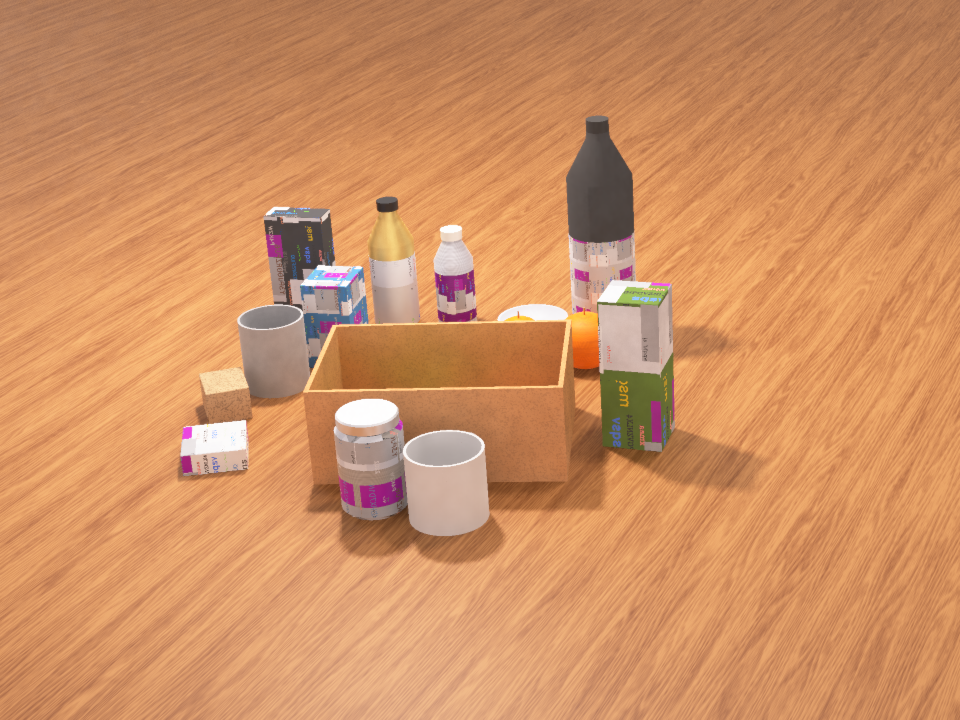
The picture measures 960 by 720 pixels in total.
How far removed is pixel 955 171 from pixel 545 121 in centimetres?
82.0

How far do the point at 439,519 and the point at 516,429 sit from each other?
0.508 feet

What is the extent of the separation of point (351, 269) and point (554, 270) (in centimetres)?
40.5

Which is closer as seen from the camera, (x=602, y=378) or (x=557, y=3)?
(x=602, y=378)

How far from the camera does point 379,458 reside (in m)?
1.934

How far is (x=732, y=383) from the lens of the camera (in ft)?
7.351

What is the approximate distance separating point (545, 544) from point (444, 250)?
2.100 feet

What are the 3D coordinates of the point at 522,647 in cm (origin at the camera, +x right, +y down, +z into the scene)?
(4.2, 28.2, 171.4)

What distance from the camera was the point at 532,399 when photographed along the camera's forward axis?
1.987 metres

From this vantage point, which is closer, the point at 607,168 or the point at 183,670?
the point at 183,670

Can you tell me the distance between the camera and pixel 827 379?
2.233 meters

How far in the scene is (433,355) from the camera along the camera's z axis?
86.24 inches

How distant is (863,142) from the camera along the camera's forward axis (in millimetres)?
3138

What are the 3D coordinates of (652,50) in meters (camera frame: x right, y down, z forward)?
(0.381, -0.683, 3.850)

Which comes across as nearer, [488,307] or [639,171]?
[488,307]

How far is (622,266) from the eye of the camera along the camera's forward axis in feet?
7.619

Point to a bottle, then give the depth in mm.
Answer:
[599,217], 2287 mm

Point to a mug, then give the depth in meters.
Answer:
(448, 487), 1.902 meters

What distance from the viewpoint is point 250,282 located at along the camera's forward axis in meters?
2.689
